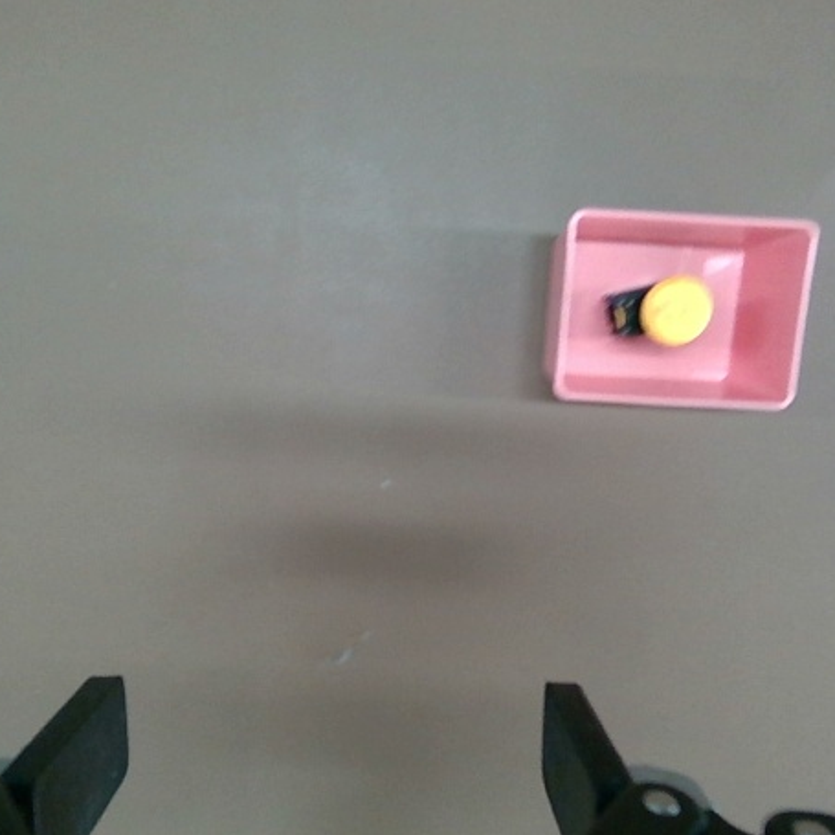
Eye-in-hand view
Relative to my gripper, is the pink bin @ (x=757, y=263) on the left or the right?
right
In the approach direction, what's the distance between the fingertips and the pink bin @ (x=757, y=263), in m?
0.311 metres
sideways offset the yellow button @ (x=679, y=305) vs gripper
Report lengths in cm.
right 17.9 centimetres
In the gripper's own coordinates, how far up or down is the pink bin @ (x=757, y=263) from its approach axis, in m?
up 0.140 metres
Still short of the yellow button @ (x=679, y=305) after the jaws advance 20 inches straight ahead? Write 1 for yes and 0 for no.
0
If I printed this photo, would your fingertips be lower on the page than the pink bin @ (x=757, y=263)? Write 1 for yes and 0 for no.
1
